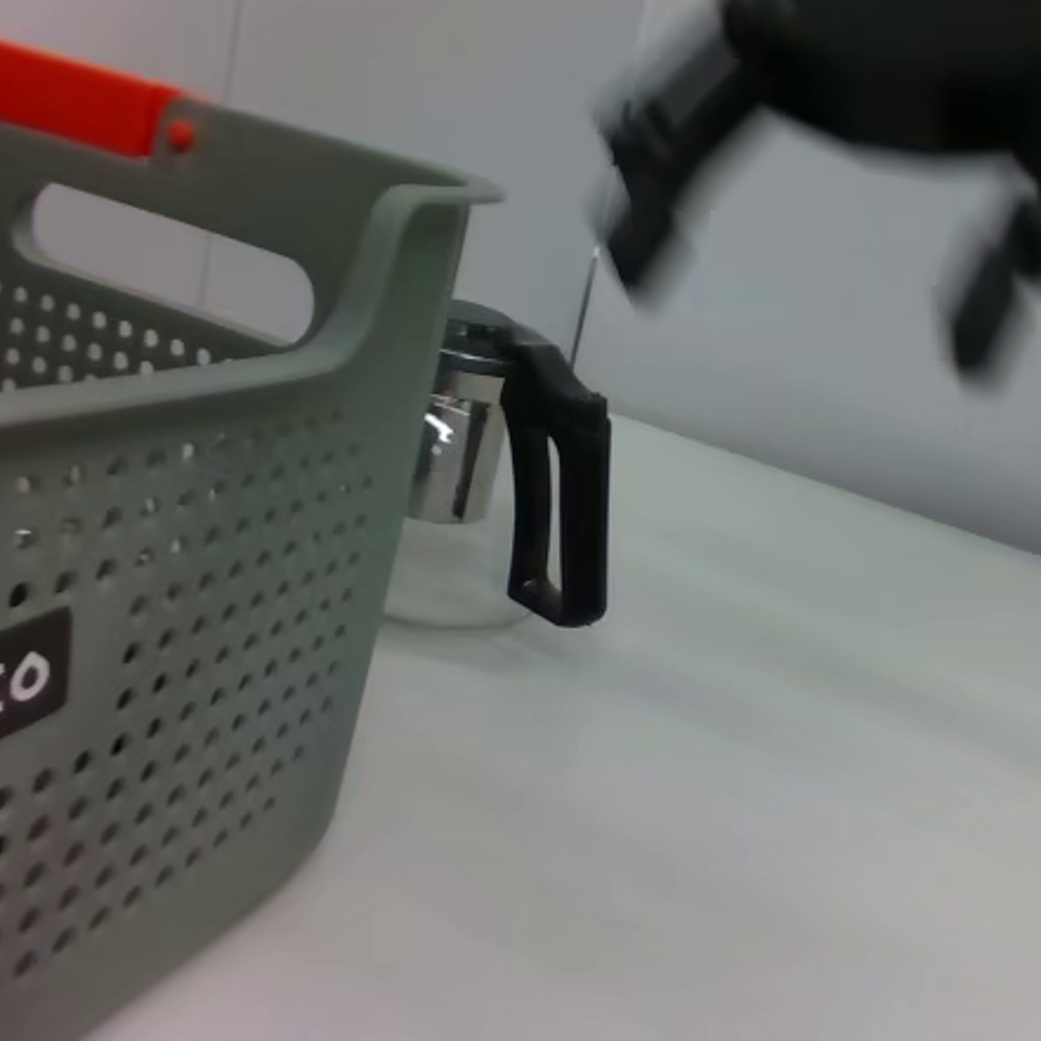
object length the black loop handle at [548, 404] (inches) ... 4.3
